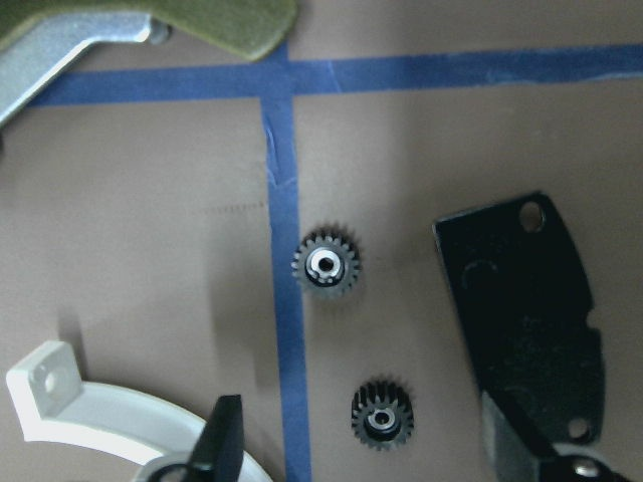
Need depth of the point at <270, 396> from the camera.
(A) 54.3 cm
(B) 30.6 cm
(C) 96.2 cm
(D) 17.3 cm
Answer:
D
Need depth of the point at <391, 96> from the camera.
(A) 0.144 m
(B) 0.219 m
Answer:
A
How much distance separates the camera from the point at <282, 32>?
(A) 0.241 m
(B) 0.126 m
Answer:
B
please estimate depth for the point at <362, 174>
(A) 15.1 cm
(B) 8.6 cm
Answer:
A
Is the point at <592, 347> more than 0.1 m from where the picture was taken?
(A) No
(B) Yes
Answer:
B
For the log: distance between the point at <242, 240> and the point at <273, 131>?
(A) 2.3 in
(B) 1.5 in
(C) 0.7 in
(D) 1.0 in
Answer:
B
